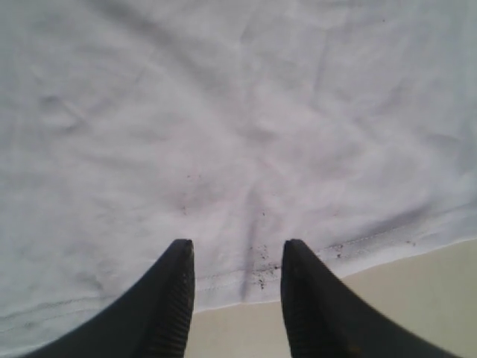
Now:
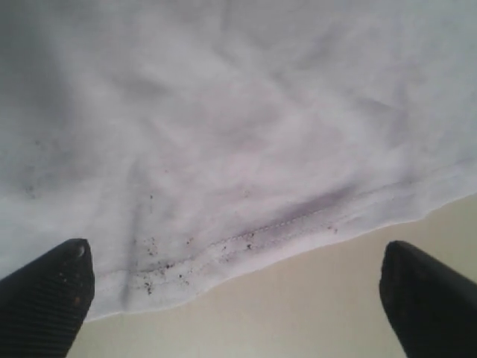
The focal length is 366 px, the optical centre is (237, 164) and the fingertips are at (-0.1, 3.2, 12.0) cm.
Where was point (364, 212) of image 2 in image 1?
[438, 229]
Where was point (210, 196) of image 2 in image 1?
[307, 214]
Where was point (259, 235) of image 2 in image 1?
[347, 247]
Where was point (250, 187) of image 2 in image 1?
[339, 207]
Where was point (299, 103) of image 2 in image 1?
[377, 140]
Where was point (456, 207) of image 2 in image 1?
out of view
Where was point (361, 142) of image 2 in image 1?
[431, 170]
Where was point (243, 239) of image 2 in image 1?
[334, 250]
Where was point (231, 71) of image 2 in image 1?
[322, 118]
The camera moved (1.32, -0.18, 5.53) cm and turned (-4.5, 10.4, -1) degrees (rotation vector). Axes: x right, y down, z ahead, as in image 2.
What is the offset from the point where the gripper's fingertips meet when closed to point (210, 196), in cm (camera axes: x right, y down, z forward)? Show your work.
Match in image 1: (307, 214)
Lens distortion: small
Corrected for the turn = (307, 214) rotated by (4.5, -10.4, 1) degrees = (239, 185)
Disparity in x = 239 − 210 = 29 px
Pixels from centre = 239 − 237 = 2 px
Depth = (focal length × move right − pixels from centre × move ahead) ÷ disparity = (366 × 1.32 − 2 × 5.53) ÷ 29 = (483.12 − 11.06) ÷ 29 = 472.06 ÷ 29 = 16.3 cm
Right of the camera = (x − centre x) × depth ÷ focal length = (210 − 237) × 16.3 ÷ 366 = -1.2 cm
Down from the camera = (y − centre y) × depth ÷ focal length = (196 − 164) × 16.3 ÷ 366 = 1.4 cm
From the fingertips = (right, down, depth) − fingertips = (-1.2, 1.4, 16.3) − (-0.1, 3.2, 12.0) = (-1.1, -1.8, 4.3) cm
Between the fingers? no
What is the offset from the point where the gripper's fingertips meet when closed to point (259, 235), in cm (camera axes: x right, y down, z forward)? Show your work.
Match in image 1: (347, 247)
Lens distortion: small
Corrected for the turn = (347, 247) rotated by (4.5, -10.4, 1) degrees = (275, 216)
Disparity in y = 216 − 235 = -19 px
Pixels from centre = 216 − 164 = 52 px
Depth = (focal length × move down − pixels from centre × move ahead) ÷ disparity = (366 × (-0.18) − 52 × 5.53) ÷ (-19) = (-65.88 − 287.56) ÷ (-19) = -353.44 ÷ (-19) = 18.6 cm
Right of the camera = (x − centre x) × depth ÷ focal length = (259 − 237) × 18.6 ÷ 366 = 1.1 cm
Down from the camera = (y − centre y) × depth ÷ focal length = (235 − 164) × 18.6 ÷ 366 = 3.6 cm
From the fingertips = (right, down, depth) − fingertips = (1.1, 3.6, 18.6) − (-0.1, 3.2, 12.0) = (1.2, 0.4, 6.6) cm
Between the fingers? no
